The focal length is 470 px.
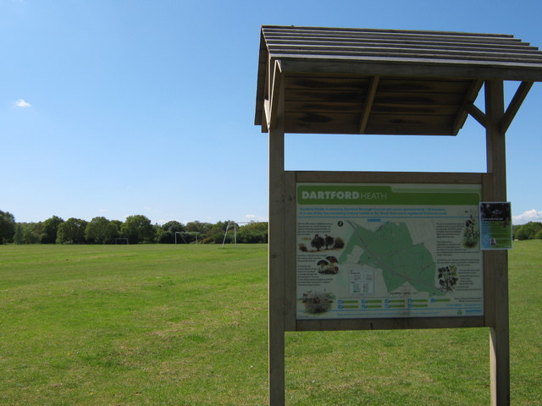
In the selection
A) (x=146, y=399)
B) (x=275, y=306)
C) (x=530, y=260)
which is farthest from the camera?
(x=530, y=260)

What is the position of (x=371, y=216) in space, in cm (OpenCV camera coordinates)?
(106, 15, 500)

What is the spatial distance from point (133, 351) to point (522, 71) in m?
8.12

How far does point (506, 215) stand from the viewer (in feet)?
17.0

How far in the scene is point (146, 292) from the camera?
17.6 m

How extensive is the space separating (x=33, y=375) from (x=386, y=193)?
643 cm

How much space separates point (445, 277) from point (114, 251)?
5172 centimetres

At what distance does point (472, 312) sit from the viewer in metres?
5.11

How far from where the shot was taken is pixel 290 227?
193 inches

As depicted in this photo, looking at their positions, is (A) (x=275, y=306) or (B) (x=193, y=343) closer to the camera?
(A) (x=275, y=306)

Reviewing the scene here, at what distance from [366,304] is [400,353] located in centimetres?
428

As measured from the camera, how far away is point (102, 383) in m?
7.22

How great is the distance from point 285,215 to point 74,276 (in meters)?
21.8

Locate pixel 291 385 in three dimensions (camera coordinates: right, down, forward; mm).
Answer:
(299, 2633, 6812)

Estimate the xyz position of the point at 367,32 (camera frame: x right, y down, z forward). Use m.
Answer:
(1.12, -1.98, 5.47)

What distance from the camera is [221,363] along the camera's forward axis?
27.3 ft

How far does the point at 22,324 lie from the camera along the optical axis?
1189 cm

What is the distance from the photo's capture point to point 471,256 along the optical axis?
5137 millimetres

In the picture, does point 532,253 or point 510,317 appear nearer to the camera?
point 510,317

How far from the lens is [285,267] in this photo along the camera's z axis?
4875 mm

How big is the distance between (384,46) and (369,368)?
509 centimetres

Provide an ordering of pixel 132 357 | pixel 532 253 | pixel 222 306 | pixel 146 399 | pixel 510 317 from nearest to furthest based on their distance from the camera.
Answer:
pixel 146 399
pixel 132 357
pixel 510 317
pixel 222 306
pixel 532 253

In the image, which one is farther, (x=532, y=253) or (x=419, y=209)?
(x=532, y=253)
